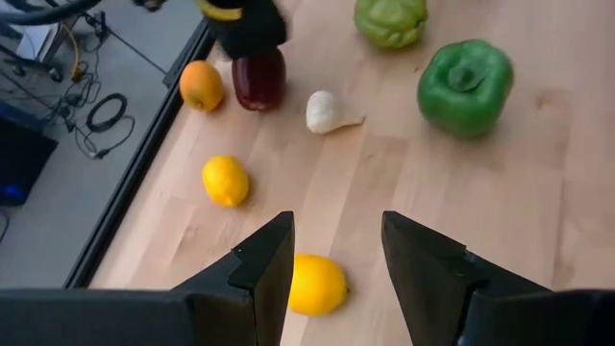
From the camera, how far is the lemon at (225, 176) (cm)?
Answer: 34.9
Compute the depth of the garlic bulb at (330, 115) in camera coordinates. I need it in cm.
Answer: 34.6
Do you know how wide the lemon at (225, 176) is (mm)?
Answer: 51
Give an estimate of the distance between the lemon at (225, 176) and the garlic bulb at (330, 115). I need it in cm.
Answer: 13.5
